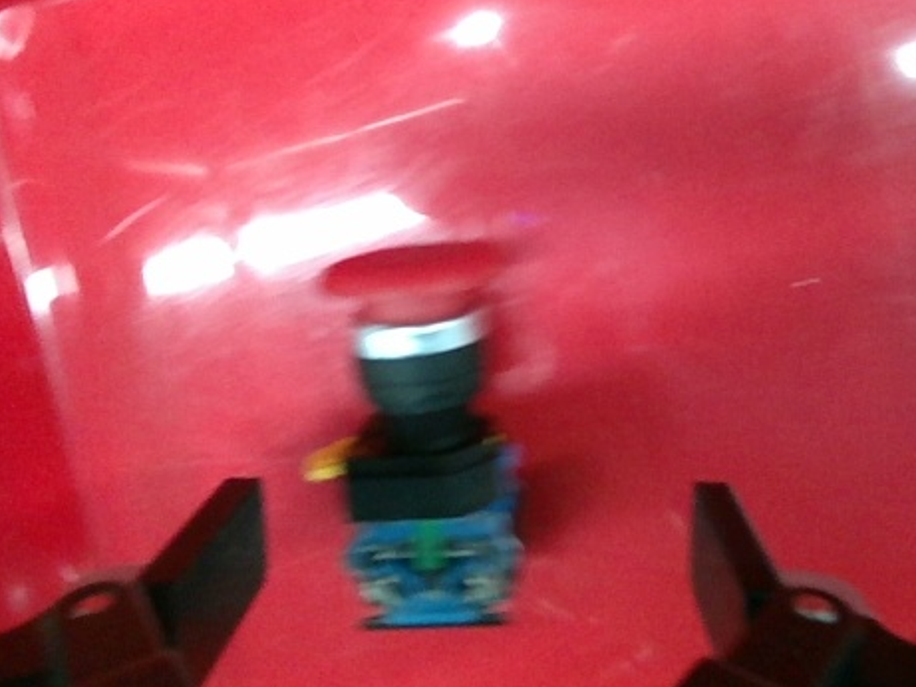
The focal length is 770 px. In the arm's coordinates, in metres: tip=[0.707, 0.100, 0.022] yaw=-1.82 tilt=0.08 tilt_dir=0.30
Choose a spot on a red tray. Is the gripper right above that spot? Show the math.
Red tray: pixel (879, 251)
Going straight down, the gripper lands at: (478, 531)
Error right in the image ≈ 0.094 m
Error up in the image ≈ 0.058 m
Image right, in the arm's axes = (cos(yaw), sin(yaw)) = (cos(-1.82), sin(-1.82)) = (-0.247, -0.969)
Image up, in the arm's axes = (-sin(yaw), cos(yaw)) = (0.969, -0.247)
Move = error right * image right + error up * image up = 0.094 * (-0.247, -0.969) + 0.058 * (0.969, -0.247) = (0.033, -0.105) m
Target = tip + move = (0.707, 0.100) + (0.033, -0.105) = (0.740, -0.005) m
Distance to move = sqrt(0.033^2 + (-0.105)^2) = 0.110 m
Lined up (within 0.02 m)? 0.110 >= 0.02, so no
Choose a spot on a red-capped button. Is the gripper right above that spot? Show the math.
Red-capped button: pixel (424, 431)
Going straight down, the gripper lands at: (478, 531)
Error right in the image ≈ -0.011 m
Error up in the image ≈ 0.022 m
Image right, in the arm's axes = (cos(yaw), sin(yaw)) = (cos(-1.82), sin(-1.82)) = (-0.247, -0.969)
Image up, in the arm's axes = (-sin(yaw), cos(yaw)) = (0.969, -0.247)
Move = error right * image right + error up * image up = -0.011 * (-0.247, -0.969) + 0.022 * (0.969, -0.247) = (0.024, 0.005) m
Target = tip + move = (0.707, 0.100) + (0.024, 0.005) = (0.731, 0.105) m
Distance to move = sqrt(0.024^2 + 0.005^2) = 0.025 m
Lined up (within 0.02 m)? 0.025 >= 0.02, so no
